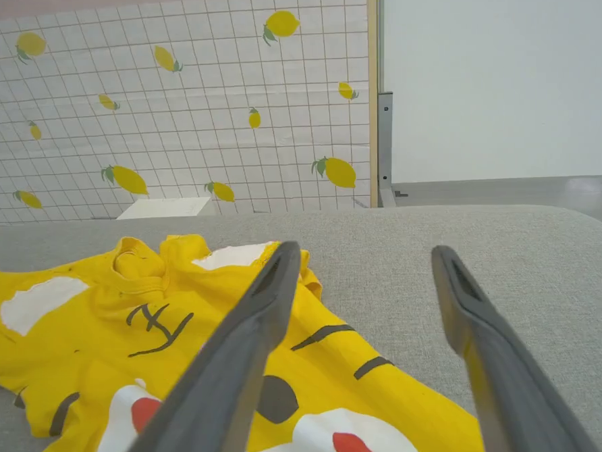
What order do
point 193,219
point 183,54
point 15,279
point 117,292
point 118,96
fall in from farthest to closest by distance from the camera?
point 118,96, point 183,54, point 193,219, point 15,279, point 117,292

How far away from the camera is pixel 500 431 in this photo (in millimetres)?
56

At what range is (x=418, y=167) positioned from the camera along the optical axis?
1.03 metres

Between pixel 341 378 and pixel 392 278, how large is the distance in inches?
4.46

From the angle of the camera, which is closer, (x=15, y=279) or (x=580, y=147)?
(x=15, y=279)

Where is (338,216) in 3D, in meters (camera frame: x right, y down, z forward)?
(0.047, -0.012, 0.408)

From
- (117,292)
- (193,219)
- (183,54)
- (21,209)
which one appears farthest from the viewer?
(21,209)

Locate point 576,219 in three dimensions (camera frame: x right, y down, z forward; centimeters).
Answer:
(34.3, -0.7, 36.5)

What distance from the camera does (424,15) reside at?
80.5 cm

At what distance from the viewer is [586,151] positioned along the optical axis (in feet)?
3.00

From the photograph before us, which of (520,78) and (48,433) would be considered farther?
(520,78)

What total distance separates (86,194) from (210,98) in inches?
19.50

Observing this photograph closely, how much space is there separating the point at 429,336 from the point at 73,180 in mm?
1084

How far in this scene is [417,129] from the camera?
3.163 ft

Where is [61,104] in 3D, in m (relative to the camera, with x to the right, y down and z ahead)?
(-0.588, -0.301, 0.894)

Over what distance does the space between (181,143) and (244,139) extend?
0.544 feet

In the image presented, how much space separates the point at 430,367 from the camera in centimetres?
21.4

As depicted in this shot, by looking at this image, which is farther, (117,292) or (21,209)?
(21,209)

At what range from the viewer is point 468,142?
96.0 centimetres

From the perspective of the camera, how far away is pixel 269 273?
0.09 metres

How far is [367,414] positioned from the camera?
7.50 inches

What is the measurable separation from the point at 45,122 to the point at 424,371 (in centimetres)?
108.3

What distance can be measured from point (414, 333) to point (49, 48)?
1.00 m
